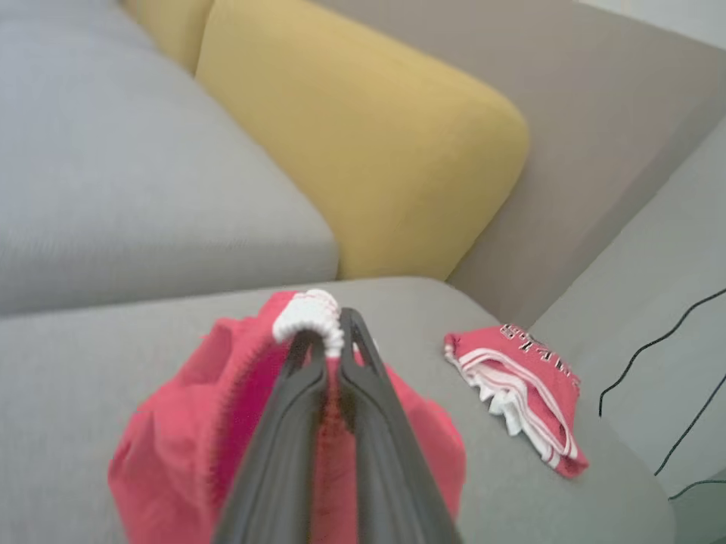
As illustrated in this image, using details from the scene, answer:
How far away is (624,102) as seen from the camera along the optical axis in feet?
2.335

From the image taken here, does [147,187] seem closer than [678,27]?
Yes

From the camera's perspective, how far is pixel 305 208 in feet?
2.470

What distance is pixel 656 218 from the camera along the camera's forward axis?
89.8 cm

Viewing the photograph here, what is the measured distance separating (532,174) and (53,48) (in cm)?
115.9

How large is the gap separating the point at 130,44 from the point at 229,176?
886 millimetres

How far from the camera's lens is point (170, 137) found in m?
0.686

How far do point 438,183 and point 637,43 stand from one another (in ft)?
1.432

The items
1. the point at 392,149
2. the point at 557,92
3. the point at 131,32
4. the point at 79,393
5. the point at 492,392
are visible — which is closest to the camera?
the point at 79,393

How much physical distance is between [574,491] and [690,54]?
730mm

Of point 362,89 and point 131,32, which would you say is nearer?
point 362,89

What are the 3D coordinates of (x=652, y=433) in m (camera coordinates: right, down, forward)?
(0.697, 0.390, 0.904)

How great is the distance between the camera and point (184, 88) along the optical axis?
3.259ft

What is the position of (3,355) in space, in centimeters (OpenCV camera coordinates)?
(-26.7, 6.2, 24.1)

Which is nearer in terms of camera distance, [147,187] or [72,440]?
[72,440]

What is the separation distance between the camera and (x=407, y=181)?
69.0 centimetres

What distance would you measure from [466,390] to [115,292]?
1.515 feet

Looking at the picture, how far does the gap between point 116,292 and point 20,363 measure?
8.89 inches

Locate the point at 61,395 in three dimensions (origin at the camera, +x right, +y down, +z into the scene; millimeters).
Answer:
(-214, 88, 235)

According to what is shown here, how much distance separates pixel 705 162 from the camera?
834 mm

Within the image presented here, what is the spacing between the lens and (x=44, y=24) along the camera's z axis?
3.161ft

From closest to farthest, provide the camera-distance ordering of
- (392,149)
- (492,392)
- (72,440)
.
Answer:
(72,440) < (492,392) < (392,149)

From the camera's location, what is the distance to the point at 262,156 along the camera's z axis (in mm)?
863
